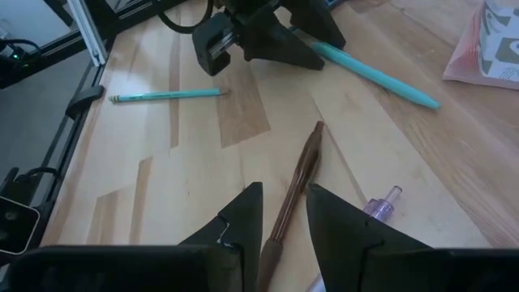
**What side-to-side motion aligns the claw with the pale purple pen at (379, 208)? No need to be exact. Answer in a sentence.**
I'd say 2 inches to the right.

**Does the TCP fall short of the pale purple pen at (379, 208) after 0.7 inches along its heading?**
Yes.

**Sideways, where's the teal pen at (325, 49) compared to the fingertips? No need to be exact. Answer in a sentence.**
My estimate is 2 inches to the right.

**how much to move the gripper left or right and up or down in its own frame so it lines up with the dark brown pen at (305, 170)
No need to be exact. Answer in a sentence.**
You'd move 1 inch to the right and 1 inch down.

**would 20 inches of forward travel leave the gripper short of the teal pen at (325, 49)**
No.

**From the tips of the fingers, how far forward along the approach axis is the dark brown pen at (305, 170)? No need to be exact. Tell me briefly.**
3 inches along the approach axis.

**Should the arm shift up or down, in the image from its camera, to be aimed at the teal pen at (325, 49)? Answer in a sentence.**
It's up.

